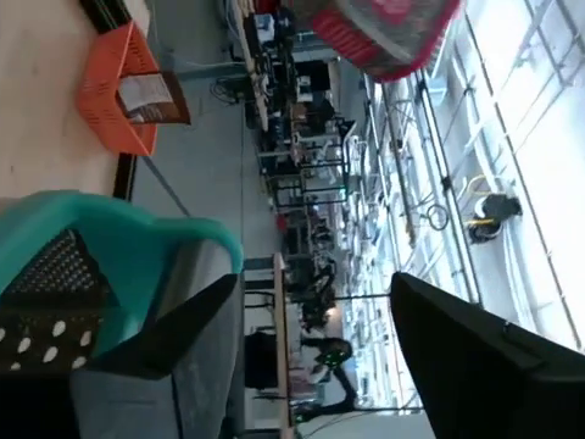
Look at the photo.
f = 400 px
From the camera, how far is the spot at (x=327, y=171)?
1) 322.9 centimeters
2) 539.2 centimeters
2)
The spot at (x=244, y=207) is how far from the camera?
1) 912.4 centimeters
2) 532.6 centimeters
2)
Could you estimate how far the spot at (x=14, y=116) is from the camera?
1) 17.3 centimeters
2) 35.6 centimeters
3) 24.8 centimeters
2)
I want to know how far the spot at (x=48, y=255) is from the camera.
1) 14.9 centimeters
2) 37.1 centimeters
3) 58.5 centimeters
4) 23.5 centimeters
1)
